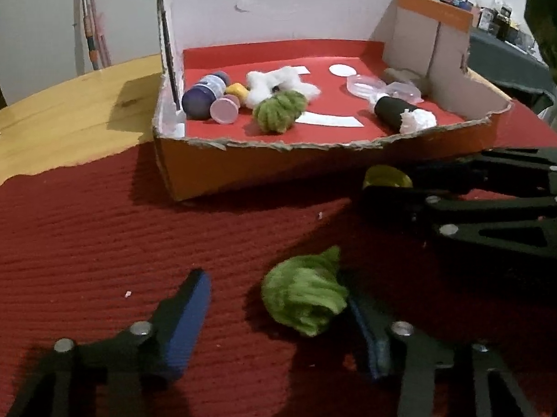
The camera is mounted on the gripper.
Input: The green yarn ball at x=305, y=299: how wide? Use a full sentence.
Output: The real-world width of the green yarn ball at x=305, y=299 is close to 3.2 cm.
